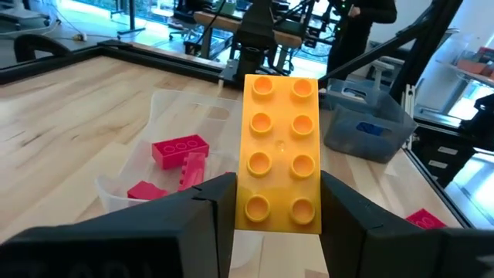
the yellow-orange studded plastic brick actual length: 6 centimetres
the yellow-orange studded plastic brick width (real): 3 centimetres
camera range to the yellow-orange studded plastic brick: 9 centimetres
